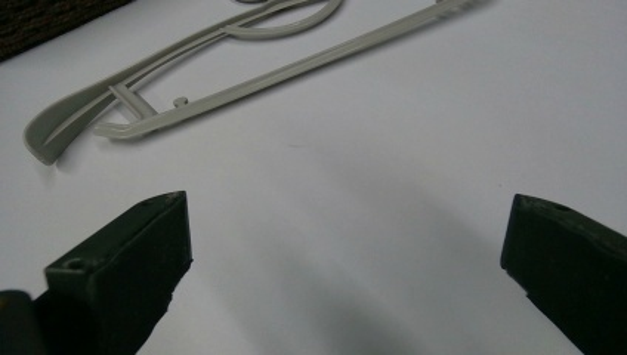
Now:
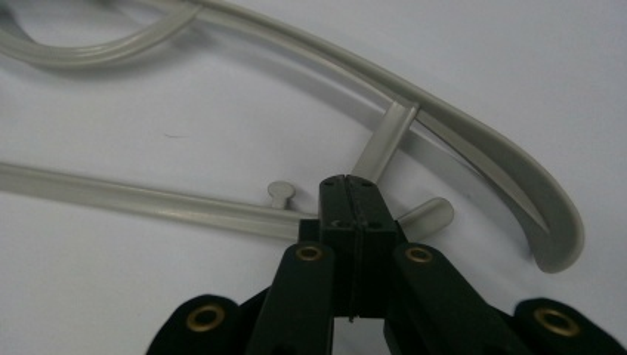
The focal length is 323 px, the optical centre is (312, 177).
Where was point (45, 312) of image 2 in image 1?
[216, 244]
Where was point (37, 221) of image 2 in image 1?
[208, 192]
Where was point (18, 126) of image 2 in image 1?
[193, 138]
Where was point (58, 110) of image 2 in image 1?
[217, 128]
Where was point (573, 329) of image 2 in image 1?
on the gripper
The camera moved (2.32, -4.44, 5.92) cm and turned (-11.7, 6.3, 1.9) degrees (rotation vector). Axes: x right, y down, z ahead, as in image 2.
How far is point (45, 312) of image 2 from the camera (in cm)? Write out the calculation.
In image 1: (216, 244)
Lens distortion: small
Without the rotation = (216, 244) rotated by (11.7, -6.3, -1.9) degrees = (180, 182)
Parallax in x = 180 − 45 = 135 px
Pixels from centre = 180 − 312 = -132 px
Depth = (focal length × move right − pixels from centre × move ahead) ÷ parallax = (323 × 2.32 − (-132) × 5.92) ÷ 135 = (749.36 − (-781.44)) ÷ 135 = 1530.8 ÷ 135 = 11.3 cm
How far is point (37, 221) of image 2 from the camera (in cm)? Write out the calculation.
In image 1: (208, 192)
Lens distortion: small
Without the rotation = (208, 192) rotated by (11.7, -6.3, -1.9) degrees = (165, 129)
Parallax in x = 165 − 37 = 128 px
Pixels from centre = 165 − 312 = -147 px
Depth = (focal length × move right − pixels from centre × move ahead) ÷ parallax = (323 × 2.32 − (-147) × 5.92) ÷ 128 = (749.36 − (-870.24)) ÷ 128 = 1619.6 ÷ 128 = 12.7 cm
